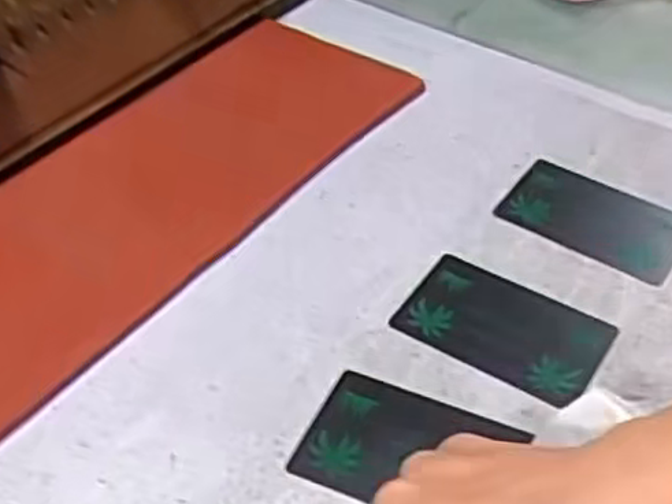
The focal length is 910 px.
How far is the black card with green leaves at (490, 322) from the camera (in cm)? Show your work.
Opposite edges: (414, 288), (595, 374)
Real span ≈ 8.5 cm
Span in pixels = √((595 − 414)² + (374 − 288)²) = 200 px
Distance = focal length × real span ÷ span in pixels = 910 × 8.5 ÷ 200 = 38.7 cm
